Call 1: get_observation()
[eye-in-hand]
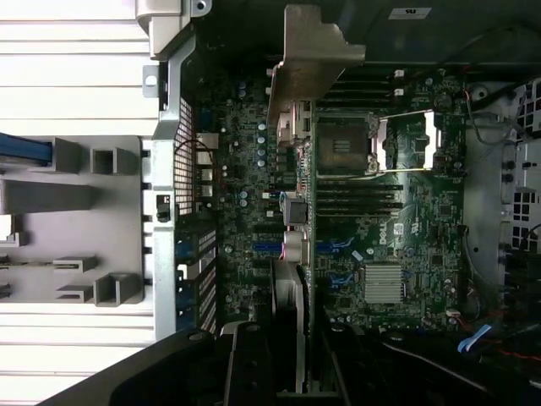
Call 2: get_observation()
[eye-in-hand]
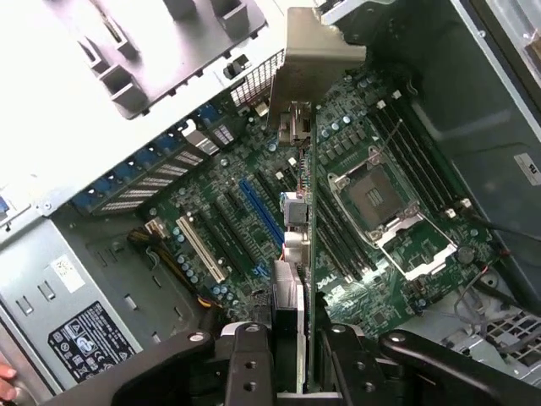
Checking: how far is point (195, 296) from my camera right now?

38.3 centimeters

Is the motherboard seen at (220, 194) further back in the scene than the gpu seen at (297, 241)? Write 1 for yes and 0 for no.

1

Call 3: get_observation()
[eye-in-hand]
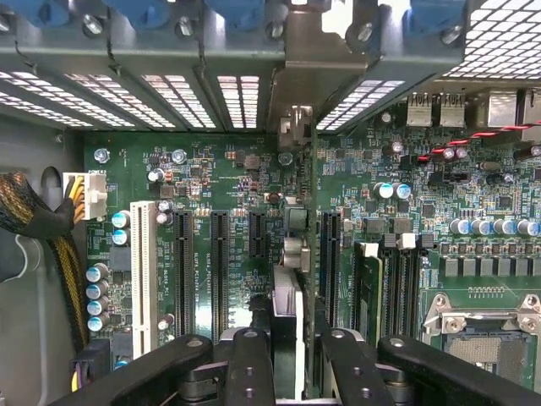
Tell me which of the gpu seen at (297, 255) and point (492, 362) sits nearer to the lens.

the gpu seen at (297, 255)

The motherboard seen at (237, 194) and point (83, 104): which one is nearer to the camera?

point (83, 104)

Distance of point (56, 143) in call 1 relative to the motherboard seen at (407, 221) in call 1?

40.8 centimeters

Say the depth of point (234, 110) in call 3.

13.2 centimeters

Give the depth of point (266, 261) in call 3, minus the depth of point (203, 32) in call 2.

-20.5 centimeters

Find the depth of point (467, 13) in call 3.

7.6 centimeters

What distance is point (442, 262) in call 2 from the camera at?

33.3 centimeters

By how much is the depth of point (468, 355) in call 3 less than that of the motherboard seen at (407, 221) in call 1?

19.0 centimeters

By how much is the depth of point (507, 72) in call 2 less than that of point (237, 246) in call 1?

16.1 centimeters

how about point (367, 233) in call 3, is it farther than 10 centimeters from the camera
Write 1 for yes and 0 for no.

1

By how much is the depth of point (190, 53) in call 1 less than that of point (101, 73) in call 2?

13.4 centimeters

